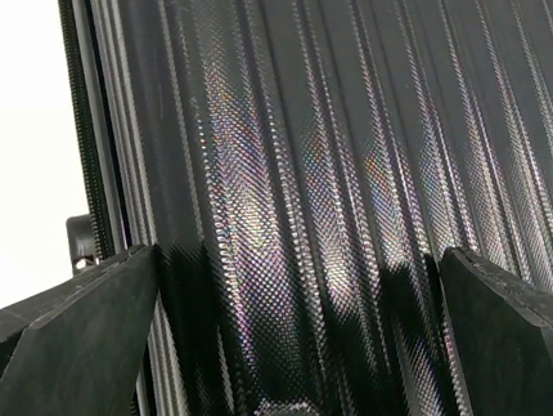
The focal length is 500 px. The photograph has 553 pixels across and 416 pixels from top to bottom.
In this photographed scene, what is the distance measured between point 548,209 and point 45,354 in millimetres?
176

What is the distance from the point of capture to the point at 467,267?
0.122 m

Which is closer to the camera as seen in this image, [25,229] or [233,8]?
[233,8]

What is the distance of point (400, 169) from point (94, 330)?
108 millimetres

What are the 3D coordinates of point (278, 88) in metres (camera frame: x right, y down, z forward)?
(0.001, -0.039, 0.164)

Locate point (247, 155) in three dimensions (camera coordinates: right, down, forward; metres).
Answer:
(-0.009, -0.016, 0.156)

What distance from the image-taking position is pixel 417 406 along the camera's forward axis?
0.148m

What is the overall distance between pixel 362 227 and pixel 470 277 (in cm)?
4.6

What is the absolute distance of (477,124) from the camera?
18.6 cm

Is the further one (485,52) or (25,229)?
(25,229)

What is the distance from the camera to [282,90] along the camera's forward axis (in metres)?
0.164

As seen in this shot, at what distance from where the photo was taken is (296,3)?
0.175 m

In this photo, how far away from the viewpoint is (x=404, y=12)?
0.189 metres

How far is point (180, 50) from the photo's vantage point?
0.160 meters

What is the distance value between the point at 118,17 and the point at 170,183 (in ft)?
0.192

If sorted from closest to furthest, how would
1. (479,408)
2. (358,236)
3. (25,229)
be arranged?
(479,408) < (358,236) < (25,229)

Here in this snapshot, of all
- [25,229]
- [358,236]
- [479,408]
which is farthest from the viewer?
[25,229]

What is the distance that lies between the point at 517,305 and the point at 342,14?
126 mm

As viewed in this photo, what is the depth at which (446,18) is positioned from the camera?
0.194m

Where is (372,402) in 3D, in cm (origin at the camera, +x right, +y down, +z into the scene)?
(2.8, 5.7, 14.6)

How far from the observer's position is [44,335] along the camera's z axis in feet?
0.297

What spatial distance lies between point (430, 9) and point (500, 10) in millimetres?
37

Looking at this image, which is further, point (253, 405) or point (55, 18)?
point (55, 18)
